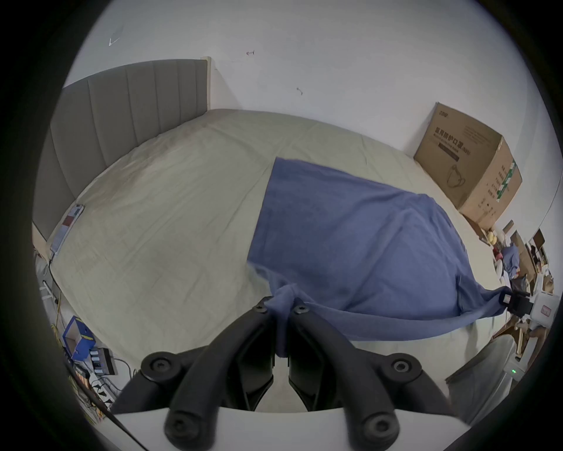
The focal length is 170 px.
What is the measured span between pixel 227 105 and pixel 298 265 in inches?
45.10

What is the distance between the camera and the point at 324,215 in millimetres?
305

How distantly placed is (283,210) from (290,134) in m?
0.44

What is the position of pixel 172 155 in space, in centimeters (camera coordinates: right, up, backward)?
(-32.0, 20.7, -39.2)

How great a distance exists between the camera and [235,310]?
17.8 centimetres

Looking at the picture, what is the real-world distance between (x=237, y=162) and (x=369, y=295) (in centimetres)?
39.7

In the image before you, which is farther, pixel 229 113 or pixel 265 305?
pixel 229 113

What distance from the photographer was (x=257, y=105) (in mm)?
880

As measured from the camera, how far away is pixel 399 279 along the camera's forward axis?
0.23m

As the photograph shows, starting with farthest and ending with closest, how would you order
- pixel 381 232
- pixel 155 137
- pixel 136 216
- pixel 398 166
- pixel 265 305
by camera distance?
1. pixel 398 166
2. pixel 155 137
3. pixel 381 232
4. pixel 136 216
5. pixel 265 305

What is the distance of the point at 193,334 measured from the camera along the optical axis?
0.484ft

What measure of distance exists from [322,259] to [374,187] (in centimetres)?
31.0

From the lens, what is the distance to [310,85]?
2.458ft

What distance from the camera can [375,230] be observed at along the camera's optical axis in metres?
0.30

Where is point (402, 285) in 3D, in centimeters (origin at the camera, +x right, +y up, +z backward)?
(20.5, -10.2, -22.4)

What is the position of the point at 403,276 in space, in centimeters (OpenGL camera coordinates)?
(21.6, -9.0, -23.6)

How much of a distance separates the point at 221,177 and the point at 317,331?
34.8 cm

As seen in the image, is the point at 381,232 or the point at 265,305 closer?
the point at 265,305

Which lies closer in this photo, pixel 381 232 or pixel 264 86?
pixel 381 232

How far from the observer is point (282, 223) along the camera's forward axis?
276 mm

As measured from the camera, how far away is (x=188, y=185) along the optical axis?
0.31m

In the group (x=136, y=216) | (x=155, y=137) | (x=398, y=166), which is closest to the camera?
(x=136, y=216)

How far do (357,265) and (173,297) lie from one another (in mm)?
266
